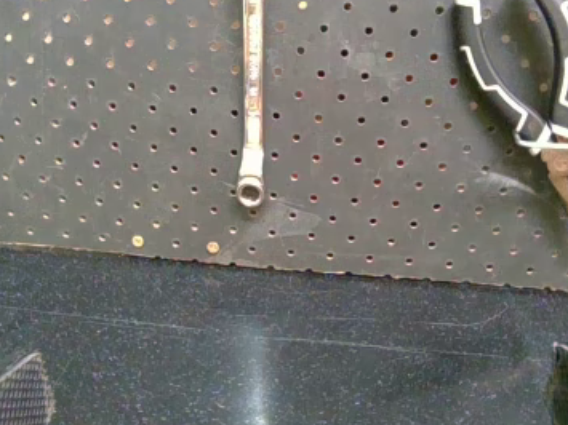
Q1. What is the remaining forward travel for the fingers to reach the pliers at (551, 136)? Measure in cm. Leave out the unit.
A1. 21.7

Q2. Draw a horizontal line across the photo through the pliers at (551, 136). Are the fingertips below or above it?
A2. Below

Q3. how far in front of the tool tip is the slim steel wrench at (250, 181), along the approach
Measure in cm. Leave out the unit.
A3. 21.6

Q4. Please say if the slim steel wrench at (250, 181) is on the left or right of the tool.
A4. left

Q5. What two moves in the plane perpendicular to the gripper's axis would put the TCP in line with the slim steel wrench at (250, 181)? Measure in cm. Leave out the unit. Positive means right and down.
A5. -3.6, 6.5

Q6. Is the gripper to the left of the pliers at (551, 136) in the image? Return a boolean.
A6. True

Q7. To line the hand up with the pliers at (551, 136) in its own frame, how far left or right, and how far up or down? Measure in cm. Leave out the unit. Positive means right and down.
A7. 13.8, 3.1

